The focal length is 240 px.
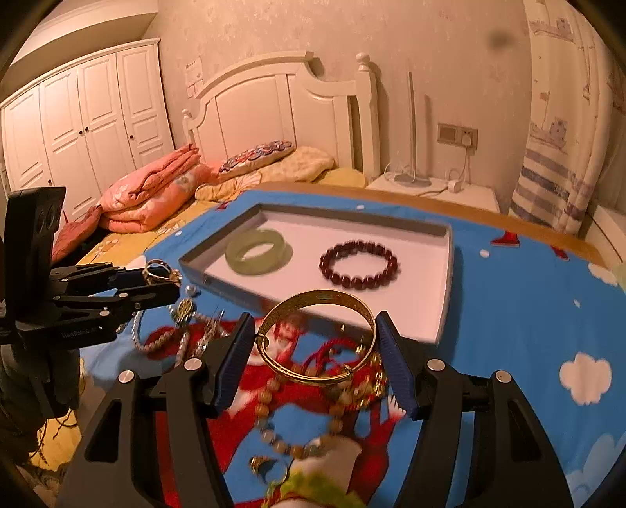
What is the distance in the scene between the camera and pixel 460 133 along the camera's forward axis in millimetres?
759

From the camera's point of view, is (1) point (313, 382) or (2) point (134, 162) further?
(2) point (134, 162)

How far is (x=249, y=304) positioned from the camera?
8.85 inches

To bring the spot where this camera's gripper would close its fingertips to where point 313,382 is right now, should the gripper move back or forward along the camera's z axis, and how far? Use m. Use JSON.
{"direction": "back", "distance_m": 0.019}

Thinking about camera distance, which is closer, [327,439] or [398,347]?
[398,347]

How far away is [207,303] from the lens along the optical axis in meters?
0.247

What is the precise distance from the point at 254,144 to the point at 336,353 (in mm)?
1443

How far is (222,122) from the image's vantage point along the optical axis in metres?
1.368

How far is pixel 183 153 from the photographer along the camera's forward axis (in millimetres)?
1099

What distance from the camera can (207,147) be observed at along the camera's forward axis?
1.587m

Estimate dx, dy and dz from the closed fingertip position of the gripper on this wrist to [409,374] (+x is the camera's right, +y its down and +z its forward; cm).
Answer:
(3.0, 0.1, -6.2)

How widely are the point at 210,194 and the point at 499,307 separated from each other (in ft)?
3.732

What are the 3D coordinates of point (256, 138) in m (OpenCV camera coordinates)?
(-0.348, -0.722, 1.301)

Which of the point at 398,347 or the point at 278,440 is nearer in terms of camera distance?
the point at 398,347

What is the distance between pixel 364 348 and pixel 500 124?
1.028 meters

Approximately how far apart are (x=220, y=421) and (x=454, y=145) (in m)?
1.106

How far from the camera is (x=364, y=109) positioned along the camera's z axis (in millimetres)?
871

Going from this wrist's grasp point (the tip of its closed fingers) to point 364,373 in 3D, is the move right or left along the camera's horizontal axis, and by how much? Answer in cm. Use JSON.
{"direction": "right", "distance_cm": 3.5}

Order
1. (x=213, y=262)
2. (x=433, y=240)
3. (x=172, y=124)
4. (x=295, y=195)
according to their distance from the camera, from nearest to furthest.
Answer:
1. (x=433, y=240)
2. (x=213, y=262)
3. (x=295, y=195)
4. (x=172, y=124)

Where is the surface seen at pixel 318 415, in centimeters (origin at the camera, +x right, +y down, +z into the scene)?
(0.3, 10.8, 14.1)

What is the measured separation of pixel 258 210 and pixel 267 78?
1.105 metres

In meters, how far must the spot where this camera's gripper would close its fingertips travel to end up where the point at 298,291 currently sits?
0.117

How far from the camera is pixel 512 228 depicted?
0.288 meters

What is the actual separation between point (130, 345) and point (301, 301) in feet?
0.718

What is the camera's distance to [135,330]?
0.701ft

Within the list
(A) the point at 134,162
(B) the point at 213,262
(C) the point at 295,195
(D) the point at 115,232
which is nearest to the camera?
(B) the point at 213,262

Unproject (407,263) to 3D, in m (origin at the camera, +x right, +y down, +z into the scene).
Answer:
(0.104, 0.005, 0.258)
